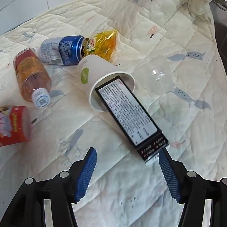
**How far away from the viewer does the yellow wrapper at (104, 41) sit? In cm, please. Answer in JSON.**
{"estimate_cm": 24.0}

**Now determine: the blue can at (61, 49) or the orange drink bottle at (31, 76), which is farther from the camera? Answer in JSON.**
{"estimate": "blue can"}

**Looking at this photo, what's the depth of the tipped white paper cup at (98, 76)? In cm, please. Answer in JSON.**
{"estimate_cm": 14.8}

